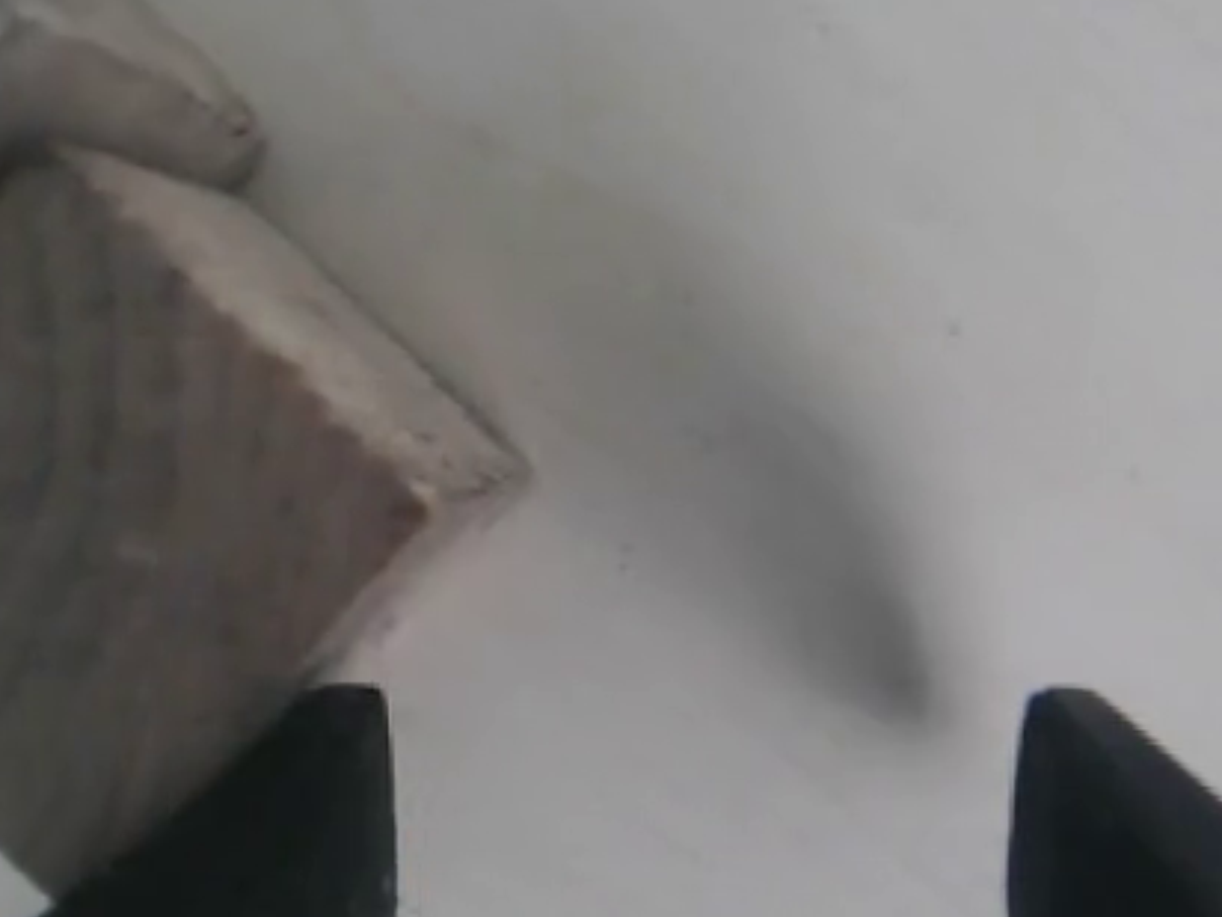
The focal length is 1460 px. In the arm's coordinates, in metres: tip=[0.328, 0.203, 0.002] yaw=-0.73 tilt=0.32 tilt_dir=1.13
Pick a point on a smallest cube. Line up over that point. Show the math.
Smallest cube: at (81, 505)
Going straight down, the gripper lands at: (732, 715)
Error right in the picture ≈ -0.042 m
Error up in the picture ≈ 0.026 m
Picture right, in the arm's axes = (cos(yaw), sin(yaw)) = (cos(-0.73), sin(-0.73)) = (0.745, -0.667)
Picture up, in the arm's axes = (-sin(yaw), cos(yaw)) = (0.667, 0.745)
Move = error right × picture right + error up × picture up = -0.042 × (0.745, -0.667) + 0.026 × (0.667, 0.745) = (-0.014, 0.047) m
Goal = tip + move = (0.328, 0.203) + (-0.014, 0.047) = (0.314, 0.250) m
Distance to move = √((-0.014)² + 0.047²) = 0.049 m
Lined up to begin with (within 0.02 m)? 0.049 ≥ 0.02, so no
